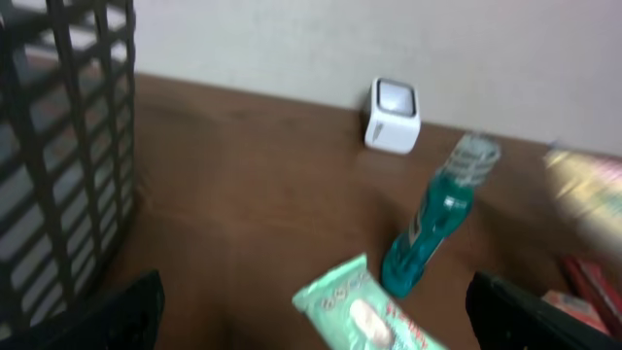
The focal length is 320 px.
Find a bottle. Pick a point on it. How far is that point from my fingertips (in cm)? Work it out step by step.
Where the fingertips would meet: at (310, 287), depth ~ 9.5 cm
Bottle: at (441, 215), depth ~ 26.7 cm
Ahead = object depth - fingertip depth = 26.7 - 9.5 = 17.2 cm
Right of the fingertips ~ 10.9 cm
Down from the fingertips ~ 0.0 cm
Distance = sqrt(ahead**2 + right**2 + down**2) = sqrt(17.2**2 + 10.9**2 + 0.0**2) = 20.4 cm
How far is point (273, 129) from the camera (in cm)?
53.0
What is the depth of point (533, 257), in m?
0.431
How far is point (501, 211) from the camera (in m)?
0.499
